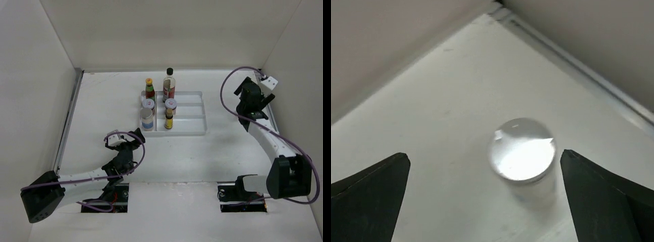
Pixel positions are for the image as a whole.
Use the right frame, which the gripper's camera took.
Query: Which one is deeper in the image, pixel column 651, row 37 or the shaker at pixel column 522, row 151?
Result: Pixel column 651, row 37
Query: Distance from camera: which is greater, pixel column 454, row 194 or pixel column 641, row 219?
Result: Pixel column 454, row 194
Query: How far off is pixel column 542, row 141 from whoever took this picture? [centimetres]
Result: 22.6 cm
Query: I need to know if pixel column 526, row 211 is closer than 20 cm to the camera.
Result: No
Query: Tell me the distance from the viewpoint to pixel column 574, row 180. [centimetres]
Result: 12.3 cm
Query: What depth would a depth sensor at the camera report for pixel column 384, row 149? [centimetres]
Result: 43.5 cm
